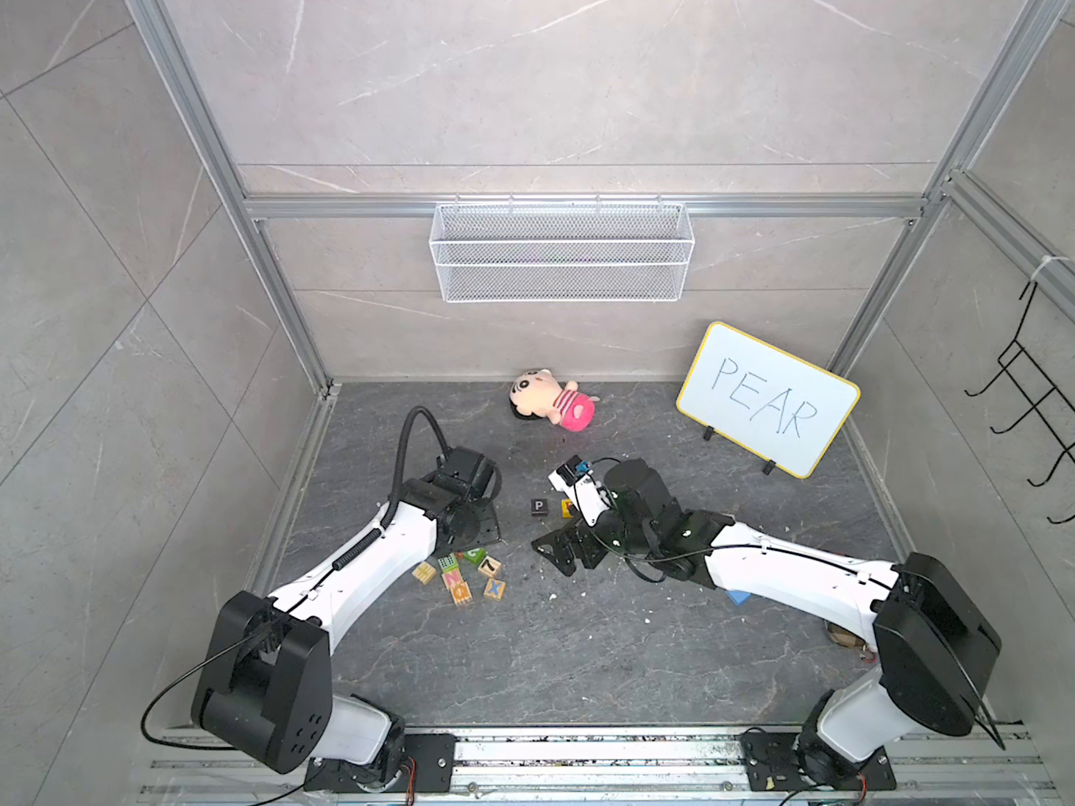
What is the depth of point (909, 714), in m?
0.479
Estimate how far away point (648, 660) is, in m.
0.845
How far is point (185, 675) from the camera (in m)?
0.388
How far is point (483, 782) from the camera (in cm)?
74.7
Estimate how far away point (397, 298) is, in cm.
109.7
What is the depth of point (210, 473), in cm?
86.7
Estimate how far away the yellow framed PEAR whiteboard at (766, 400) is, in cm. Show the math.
Real size ≈ 20.4 cm
Edge pixels: (742, 447), (789, 353)
Apparent size = √((789 − 742)² + (447 − 353)²) = 105 px
Focal length ≈ 540 px
Distance = focal length × real size / apparent size = 540 × 20.4 / 105 = 104.9 cm
